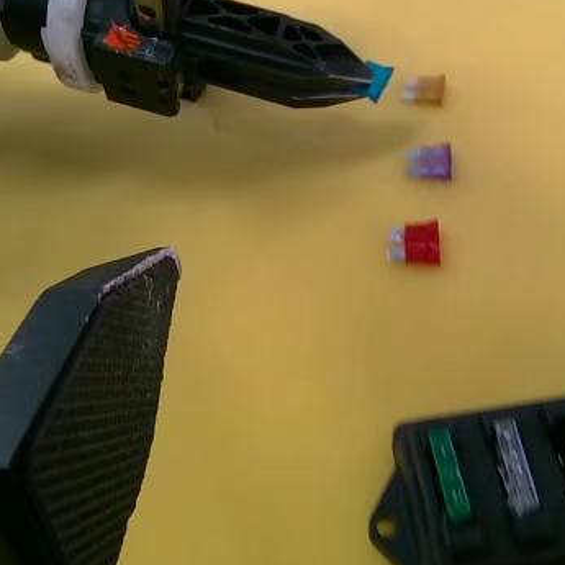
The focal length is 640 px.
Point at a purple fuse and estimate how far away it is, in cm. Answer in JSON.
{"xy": [431, 161], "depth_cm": 26.8}
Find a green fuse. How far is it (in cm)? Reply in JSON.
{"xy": [446, 464], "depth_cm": 15.6}
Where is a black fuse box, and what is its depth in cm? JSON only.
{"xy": [559, 501], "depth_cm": 15.0}
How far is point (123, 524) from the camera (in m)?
0.078
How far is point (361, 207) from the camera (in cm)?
25.4
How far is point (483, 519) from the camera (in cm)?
14.8
